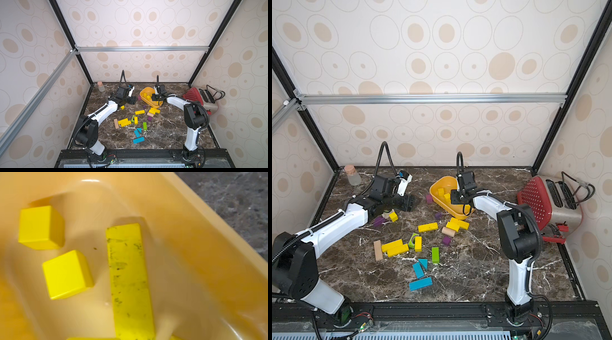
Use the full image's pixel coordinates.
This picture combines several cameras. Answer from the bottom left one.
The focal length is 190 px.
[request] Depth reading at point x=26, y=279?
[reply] 16.5 centimetres.
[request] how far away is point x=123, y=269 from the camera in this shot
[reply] 15.5 centimetres.
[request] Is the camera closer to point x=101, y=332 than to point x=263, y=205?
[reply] Yes.
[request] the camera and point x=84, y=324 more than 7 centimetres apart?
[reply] Yes.
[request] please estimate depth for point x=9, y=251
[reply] 16.7 centimetres.
